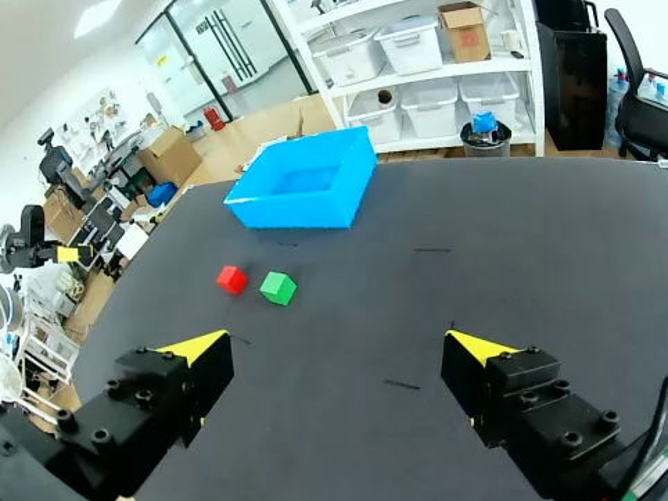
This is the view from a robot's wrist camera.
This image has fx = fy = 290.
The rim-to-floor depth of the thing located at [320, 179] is 7.0 cm.
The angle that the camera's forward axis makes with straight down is 47 degrees.
